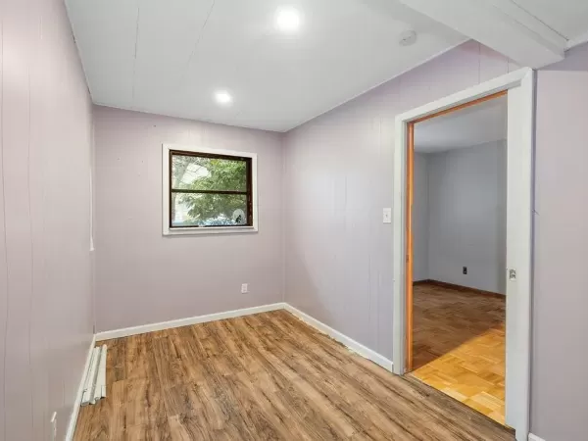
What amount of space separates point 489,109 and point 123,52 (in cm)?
350

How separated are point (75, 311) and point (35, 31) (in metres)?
1.54

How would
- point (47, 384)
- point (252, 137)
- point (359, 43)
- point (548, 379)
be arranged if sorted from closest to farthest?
point (47, 384)
point (548, 379)
point (359, 43)
point (252, 137)

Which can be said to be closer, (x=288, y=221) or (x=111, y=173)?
(x=111, y=173)

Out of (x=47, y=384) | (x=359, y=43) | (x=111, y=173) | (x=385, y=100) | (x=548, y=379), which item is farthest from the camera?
(x=111, y=173)

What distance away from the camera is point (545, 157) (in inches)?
62.2

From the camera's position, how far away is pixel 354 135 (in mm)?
2847

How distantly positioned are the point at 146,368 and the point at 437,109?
3.00 meters

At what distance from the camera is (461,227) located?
520 cm

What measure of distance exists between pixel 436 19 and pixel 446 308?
383 cm

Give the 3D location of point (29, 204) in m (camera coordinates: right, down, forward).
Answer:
(-0.88, -0.05, 1.06)

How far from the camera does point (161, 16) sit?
174 cm

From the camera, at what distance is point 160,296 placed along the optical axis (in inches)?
134

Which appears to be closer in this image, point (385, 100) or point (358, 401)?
point (358, 401)

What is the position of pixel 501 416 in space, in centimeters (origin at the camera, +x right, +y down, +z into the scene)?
(129, 122, 185)

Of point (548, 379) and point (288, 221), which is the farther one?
point (288, 221)

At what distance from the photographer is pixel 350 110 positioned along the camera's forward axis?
9.49 ft

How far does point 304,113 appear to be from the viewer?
3292mm

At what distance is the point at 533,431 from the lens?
1.63 meters

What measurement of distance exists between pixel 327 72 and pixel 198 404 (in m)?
2.56

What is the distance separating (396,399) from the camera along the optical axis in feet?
6.78

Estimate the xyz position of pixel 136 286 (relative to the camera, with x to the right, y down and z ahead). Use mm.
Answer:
(-1659, 700, 3295)

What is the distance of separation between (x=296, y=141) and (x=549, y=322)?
3.00 metres
